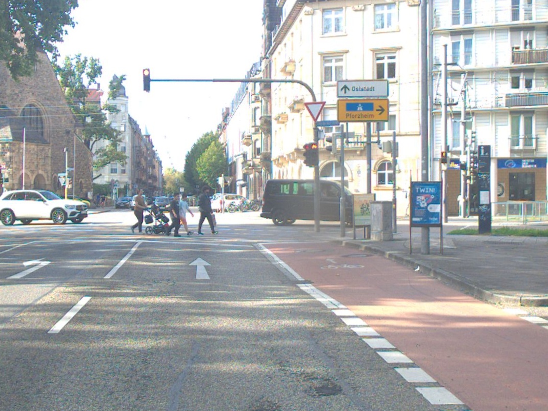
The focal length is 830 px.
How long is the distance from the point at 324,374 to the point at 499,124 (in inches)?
2129

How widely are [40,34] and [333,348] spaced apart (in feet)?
83.2

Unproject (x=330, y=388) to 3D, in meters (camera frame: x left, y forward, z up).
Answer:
(-0.45, 6.59, -1.38)

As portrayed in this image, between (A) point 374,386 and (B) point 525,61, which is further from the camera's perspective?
(B) point 525,61

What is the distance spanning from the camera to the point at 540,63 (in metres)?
57.0

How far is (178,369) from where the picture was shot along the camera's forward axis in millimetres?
7153

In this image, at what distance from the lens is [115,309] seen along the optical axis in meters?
10.5

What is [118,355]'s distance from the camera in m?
7.72

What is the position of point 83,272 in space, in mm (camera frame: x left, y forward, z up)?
(3578, 15389, -1197)

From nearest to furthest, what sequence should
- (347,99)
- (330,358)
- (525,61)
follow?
1. (330,358)
2. (347,99)
3. (525,61)

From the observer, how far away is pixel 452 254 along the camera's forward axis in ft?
57.4

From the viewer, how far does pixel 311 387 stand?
21.2 feet

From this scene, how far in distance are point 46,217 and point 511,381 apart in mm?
34848

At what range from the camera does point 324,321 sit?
9.80 meters

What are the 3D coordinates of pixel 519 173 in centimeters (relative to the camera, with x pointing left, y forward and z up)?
(-2045, 7046, 255)

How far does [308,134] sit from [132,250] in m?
42.4

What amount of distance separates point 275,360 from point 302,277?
769 centimetres

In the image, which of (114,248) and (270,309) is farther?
(114,248)

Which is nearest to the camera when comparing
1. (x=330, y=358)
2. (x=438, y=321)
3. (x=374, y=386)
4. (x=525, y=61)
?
(x=374, y=386)

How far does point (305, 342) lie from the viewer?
8.49 metres

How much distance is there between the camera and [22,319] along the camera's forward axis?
9.53 m

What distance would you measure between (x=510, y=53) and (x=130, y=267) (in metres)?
47.3

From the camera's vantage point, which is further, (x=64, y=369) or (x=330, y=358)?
(x=330, y=358)
